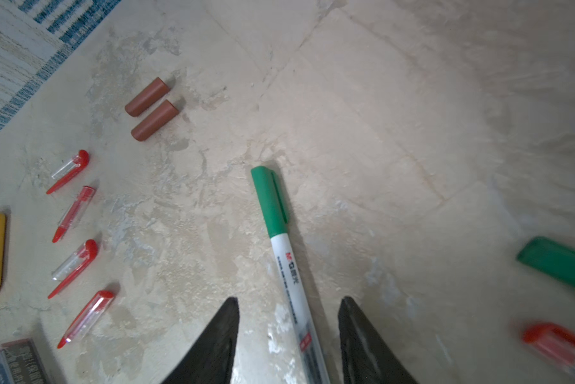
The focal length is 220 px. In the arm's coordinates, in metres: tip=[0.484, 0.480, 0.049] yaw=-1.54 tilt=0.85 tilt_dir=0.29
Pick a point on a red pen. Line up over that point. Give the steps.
Red pen: at (69, 220)
Spot straight below the gripper: (295, 306)
Offset right in the image ~ -0.197 m
Offset up in the image ~ 0.055 m
Image right, in the arm's axes = (cos(yaw), sin(yaw)) = (cos(-1.54), sin(-1.54)) = (0.031, -1.000)
Image up, in the arm's axes = (-sin(yaw), cos(yaw)) = (1.000, 0.031)
Move = offset right * image right + offset up * image up = -0.197 * (0.031, -1.000) + 0.055 * (1.000, 0.031) = (0.049, 0.199) m
Target = tip + move = (0.484, 0.480) + (0.049, 0.199) = (0.533, 0.679) m
Length of the move = sqrt(0.049**2 + 0.199**2) = 0.205 m
Already lined up (within 0.02 m)? 0.205 >= 0.02, so no
